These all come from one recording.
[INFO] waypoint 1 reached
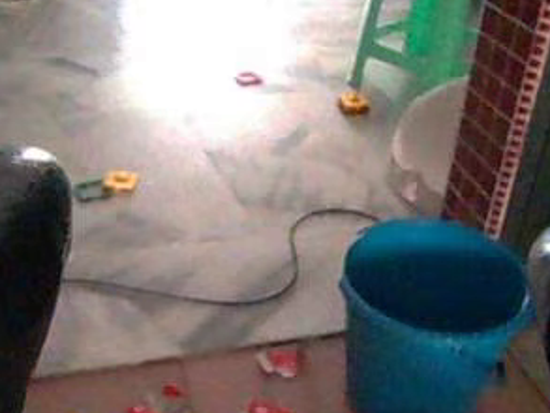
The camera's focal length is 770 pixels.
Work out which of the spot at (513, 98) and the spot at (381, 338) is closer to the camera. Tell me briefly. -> The closer one is the spot at (381, 338).
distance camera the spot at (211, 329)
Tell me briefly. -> Approximately 1.3 meters.
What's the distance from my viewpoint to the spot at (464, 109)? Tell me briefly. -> It's about 1.3 meters away.
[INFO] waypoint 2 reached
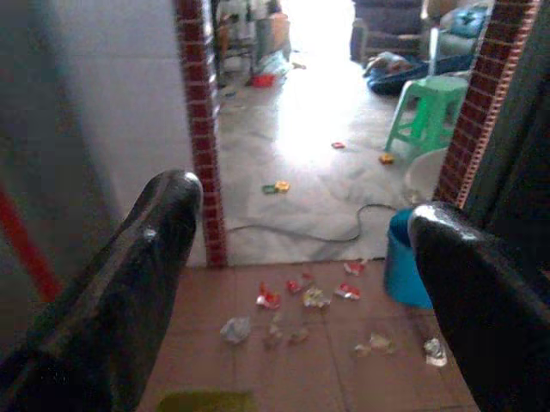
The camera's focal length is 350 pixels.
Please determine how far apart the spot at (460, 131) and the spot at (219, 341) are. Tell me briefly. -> Estimated: 1.1 meters.
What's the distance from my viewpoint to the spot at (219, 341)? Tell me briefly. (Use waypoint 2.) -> About 1.0 meters from the camera.
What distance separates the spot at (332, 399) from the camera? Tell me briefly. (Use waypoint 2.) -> Somewhere near 0.9 meters.
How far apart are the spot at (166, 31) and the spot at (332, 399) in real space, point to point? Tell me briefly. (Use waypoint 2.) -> That's roughly 1.0 meters.
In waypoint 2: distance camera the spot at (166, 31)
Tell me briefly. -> It's 0.8 meters away.
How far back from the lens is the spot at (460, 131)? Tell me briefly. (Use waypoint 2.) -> It's 1.2 meters away.
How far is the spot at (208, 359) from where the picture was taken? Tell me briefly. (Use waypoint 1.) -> The spot at (208, 359) sits about 1.2 meters away.
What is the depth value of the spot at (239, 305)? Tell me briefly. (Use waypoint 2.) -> 1.1 meters or so.
